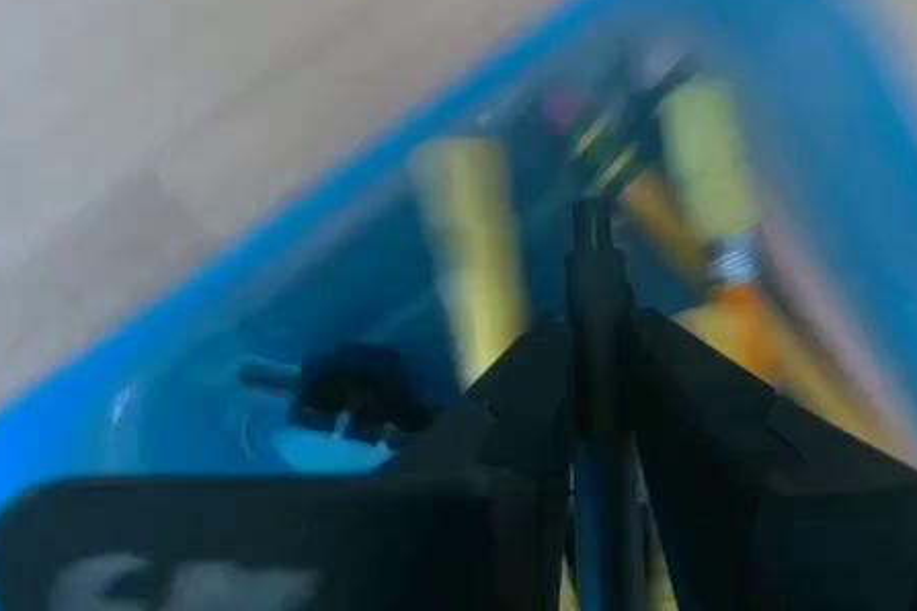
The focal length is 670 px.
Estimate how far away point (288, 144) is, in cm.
11.1
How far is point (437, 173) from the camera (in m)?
0.116
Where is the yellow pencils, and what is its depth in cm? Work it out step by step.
Position in the image: (470, 263)
Endpoints: (435, 264), (518, 246)
Apparent size = sqrt((518 - 435)^2 + (264 - 246)^2) = 85 px
Real size ≈ 1.5 cm
Depth = focal length * real size / apparent size = 670 * 1.5 / 85 = 11.8 cm
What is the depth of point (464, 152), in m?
0.114
